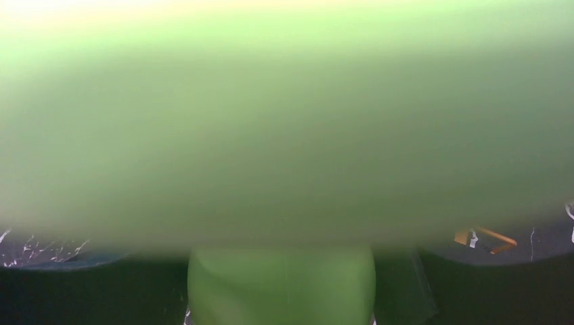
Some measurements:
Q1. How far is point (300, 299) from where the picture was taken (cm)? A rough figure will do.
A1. 9

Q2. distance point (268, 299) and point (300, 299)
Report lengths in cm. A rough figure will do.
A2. 1

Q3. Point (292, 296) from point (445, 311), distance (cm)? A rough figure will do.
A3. 4

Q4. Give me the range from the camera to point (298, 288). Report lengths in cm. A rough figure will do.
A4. 9

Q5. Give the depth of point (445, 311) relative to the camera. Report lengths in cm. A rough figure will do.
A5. 7

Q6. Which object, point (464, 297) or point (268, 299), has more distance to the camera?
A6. point (268, 299)

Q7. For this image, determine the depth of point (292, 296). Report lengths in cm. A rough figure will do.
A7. 9

